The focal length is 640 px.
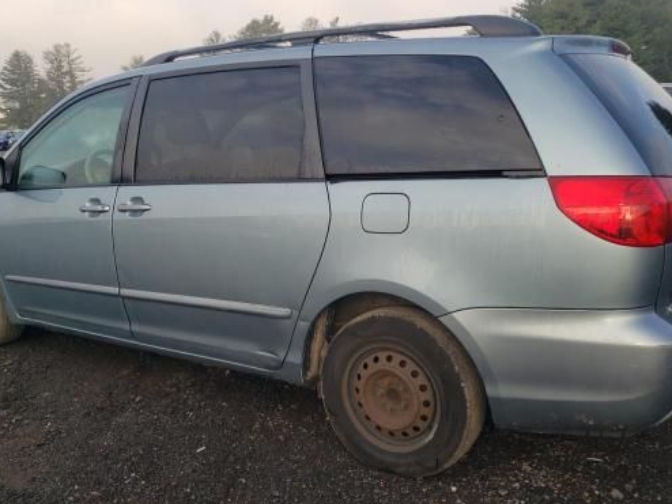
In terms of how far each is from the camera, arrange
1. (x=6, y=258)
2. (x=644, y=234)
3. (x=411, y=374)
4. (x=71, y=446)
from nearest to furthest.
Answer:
(x=644, y=234), (x=411, y=374), (x=71, y=446), (x=6, y=258)

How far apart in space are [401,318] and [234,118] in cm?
127

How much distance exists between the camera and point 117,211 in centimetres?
329

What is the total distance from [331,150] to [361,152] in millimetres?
147

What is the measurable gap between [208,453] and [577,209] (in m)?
1.92

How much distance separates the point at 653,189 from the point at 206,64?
7.04 feet

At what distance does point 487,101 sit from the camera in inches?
96.4

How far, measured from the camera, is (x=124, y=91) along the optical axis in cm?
349

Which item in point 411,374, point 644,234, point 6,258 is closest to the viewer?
point 644,234

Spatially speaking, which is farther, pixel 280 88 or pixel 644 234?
pixel 280 88

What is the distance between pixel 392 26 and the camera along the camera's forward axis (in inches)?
113

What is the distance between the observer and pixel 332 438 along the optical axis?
3019 millimetres

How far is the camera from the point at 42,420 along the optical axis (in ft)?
10.8

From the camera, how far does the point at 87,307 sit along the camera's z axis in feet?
11.8

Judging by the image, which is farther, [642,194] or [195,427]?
[195,427]

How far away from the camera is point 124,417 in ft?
10.8

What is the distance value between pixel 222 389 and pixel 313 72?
71.1 inches

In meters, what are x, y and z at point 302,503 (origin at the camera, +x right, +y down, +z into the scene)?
(-0.13, 1.00, 2.52)

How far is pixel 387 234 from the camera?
251 centimetres

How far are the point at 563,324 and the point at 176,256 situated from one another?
1.80 meters

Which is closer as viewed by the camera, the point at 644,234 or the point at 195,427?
the point at 644,234

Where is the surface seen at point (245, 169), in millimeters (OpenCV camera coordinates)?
(-415, -380, 2948)

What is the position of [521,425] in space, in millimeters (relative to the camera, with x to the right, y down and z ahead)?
(705, 661, 2412)
